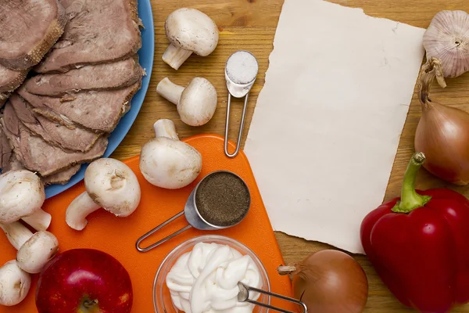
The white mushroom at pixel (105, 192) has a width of 47 millimetres.
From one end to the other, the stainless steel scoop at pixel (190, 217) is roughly 101 millimetres.
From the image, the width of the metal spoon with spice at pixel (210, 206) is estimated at 41 millimetres.
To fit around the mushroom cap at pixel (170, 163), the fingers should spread 47 millimetres.
